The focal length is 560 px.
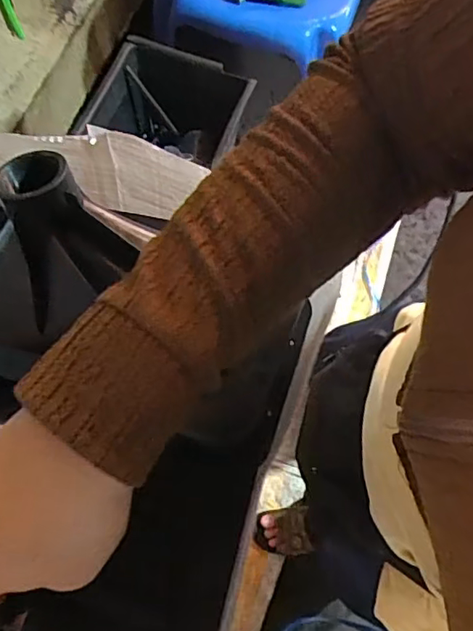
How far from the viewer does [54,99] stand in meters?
1.313

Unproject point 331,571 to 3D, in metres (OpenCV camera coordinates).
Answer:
(0.196, 0.528, 1.185)

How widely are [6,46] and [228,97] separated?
557mm

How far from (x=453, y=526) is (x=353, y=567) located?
1.097 metres

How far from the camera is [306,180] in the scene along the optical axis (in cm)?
24.4

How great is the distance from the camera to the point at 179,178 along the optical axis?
416 millimetres

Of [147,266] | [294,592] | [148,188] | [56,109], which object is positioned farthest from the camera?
[56,109]

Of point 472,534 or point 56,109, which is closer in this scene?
point 472,534

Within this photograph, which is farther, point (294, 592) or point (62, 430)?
point (294, 592)

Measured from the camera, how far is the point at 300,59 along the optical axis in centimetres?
127.3

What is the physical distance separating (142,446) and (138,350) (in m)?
0.035

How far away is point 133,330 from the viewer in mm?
213

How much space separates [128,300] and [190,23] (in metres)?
1.116

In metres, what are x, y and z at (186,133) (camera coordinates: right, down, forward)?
(-0.096, -0.345, 1.062)

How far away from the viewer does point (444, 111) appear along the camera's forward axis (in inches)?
8.99

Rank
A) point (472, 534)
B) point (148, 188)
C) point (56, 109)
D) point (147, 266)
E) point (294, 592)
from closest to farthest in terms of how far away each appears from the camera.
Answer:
point (472, 534)
point (147, 266)
point (148, 188)
point (294, 592)
point (56, 109)

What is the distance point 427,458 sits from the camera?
0.223 meters

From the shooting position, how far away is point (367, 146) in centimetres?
24.3

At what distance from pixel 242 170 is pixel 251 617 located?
3.592ft

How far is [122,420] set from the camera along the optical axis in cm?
20.5

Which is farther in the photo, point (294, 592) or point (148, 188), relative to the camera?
point (294, 592)

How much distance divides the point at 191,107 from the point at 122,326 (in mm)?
874

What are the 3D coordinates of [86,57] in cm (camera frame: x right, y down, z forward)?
(-37.3, -64.0, 138.2)
